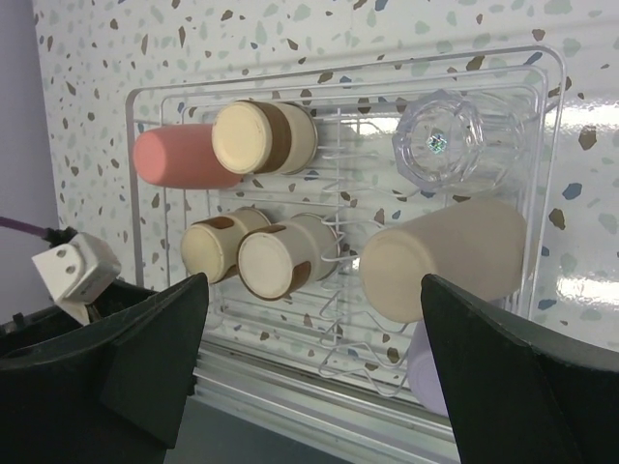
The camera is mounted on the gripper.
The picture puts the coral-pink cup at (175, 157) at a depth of 15 inches.
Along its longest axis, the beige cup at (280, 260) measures 4 inches.
